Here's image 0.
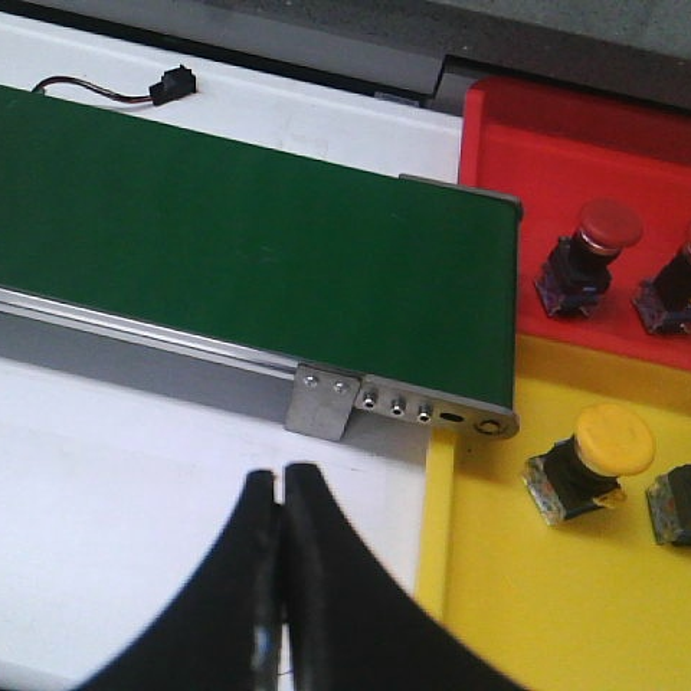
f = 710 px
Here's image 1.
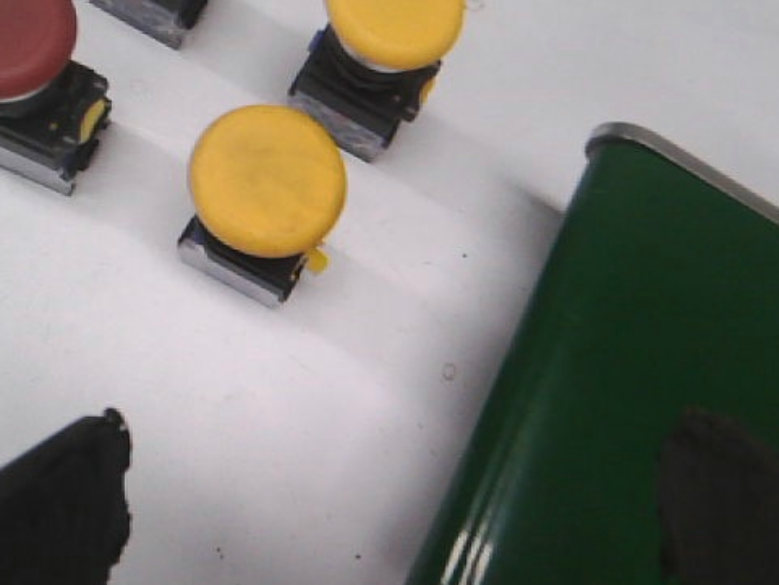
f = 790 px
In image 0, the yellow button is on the right.
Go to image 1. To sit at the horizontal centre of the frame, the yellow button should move right.
